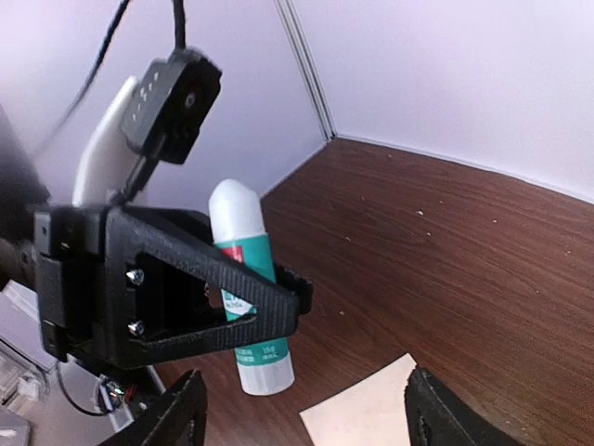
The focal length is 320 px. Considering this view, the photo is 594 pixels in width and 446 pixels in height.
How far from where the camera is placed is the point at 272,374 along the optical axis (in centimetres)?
11.5

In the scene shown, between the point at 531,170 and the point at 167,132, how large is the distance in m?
0.650

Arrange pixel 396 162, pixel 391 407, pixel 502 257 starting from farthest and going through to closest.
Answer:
1. pixel 396 162
2. pixel 502 257
3. pixel 391 407

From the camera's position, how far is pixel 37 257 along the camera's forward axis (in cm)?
9.1

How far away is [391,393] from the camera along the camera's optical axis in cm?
34.1

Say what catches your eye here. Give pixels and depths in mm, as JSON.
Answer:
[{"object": "glue stick", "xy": [258, 253], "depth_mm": 118}]

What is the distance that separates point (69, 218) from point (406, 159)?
0.691 meters

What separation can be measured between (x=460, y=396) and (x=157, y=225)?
0.377m

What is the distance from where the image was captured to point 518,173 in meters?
0.537

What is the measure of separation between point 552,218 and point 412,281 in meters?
0.289

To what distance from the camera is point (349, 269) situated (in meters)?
0.512

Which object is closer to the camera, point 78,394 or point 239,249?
point 239,249

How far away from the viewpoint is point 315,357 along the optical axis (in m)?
0.414

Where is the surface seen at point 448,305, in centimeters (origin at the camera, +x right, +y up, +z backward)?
(20.9, -11.9, -40.3)

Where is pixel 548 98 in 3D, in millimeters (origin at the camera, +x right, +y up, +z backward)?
(433, 214, -405)

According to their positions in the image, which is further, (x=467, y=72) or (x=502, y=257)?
(x=467, y=72)

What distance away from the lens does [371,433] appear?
12.20 inches

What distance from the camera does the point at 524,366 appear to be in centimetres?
29.6
